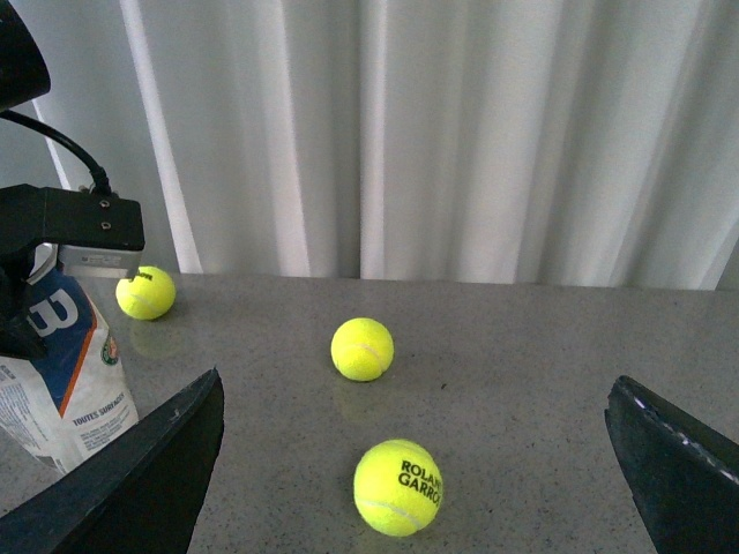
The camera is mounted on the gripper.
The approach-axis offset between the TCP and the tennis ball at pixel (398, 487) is 136 millimetres.
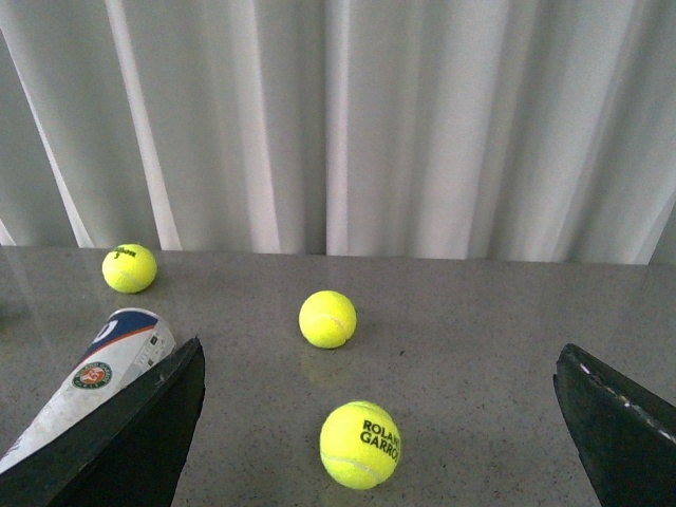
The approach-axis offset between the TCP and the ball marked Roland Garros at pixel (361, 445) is 138 millimetres.
